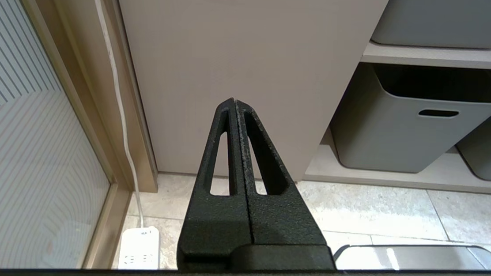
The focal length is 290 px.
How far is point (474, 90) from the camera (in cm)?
67.0
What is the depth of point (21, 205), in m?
0.396
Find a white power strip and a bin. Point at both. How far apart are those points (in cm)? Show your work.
White power strip: at (140, 252), depth ≈ 70.9 cm
Bin: at (413, 107), depth ≈ 61.1 cm
Gap in the image plane ≈ 70.4 cm
Depth gap = 70.9 − 61.1 = 9.8 cm
Straight-line distance = √(gap in the image plane² + depth gap²) = √(70.4² + 9.8²) = 71.1 cm
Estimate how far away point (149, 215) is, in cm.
80.1
